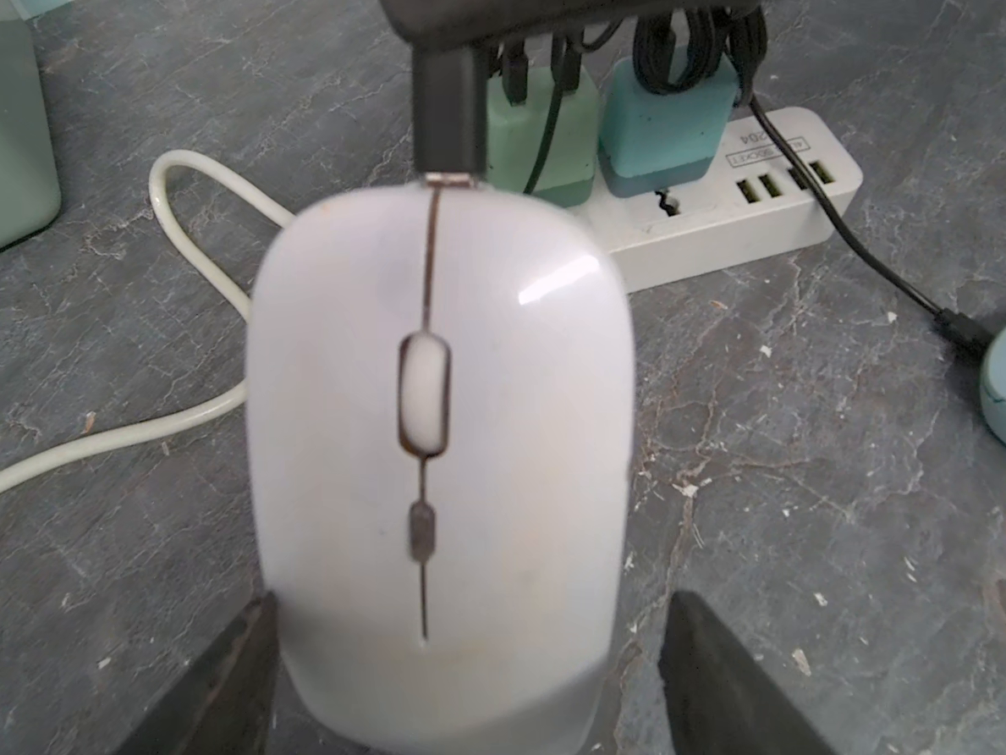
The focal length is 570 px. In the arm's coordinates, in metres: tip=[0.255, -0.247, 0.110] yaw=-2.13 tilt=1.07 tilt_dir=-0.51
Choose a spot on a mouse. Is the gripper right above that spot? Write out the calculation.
Mouse: pixel (438, 347)
Where the gripper would land: (467, 636)
Error right in the image ≈ 0.001 m
Error up in the image ≈ 0.027 m
Image right, in the arm's axes = (cos(yaw), sin(yaw)) = (cos(-2.13), sin(-2.13)) = (-0.531, -0.848)
Image up, in the arm's axes = (-sin(yaw), cos(yaw)) = (0.848, -0.531)
Move = error right × image right + error up × image up = 0.001 × (-0.531, -0.848) + 0.027 × (0.848, -0.531) = (0.022, -0.015) m
Target = tip + move = (0.255, -0.247) + (0.022, -0.015) = (0.277, -0.262) m
Length of the move = √(0.022² + (-0.015)²) = 0.027 m
Lined up (within 0.02 m)? 0.027 ≥ 0.02, so no
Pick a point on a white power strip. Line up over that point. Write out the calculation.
White power strip: pixel (743, 217)
Where the gripper would land: (467, 636)
Error right in the image ≈ 0.102 m
Error up in the image ≈ 0.141 m
Image right, in the arm's axes = (cos(yaw), sin(yaw)) = (cos(-2.13), sin(-2.13)) = (-0.531, -0.848)
Image up, in the arm's axes = (-sin(yaw), cos(yaw)) = (0.848, -0.531)
Move = error right × image right + error up × image up = 0.102 × (-0.531, -0.848) + 0.141 × (0.848, -0.531) = (0.065, -0.161) m
Target = tip + move = (0.255, -0.247) + (0.065, -0.161) = (0.320, -0.408) m
Length of the move = √(0.065² + (-0.161)²) = 0.174 m
Lined up before the move (within 0.02 m)? 0.174 ≥ 0.02, so no
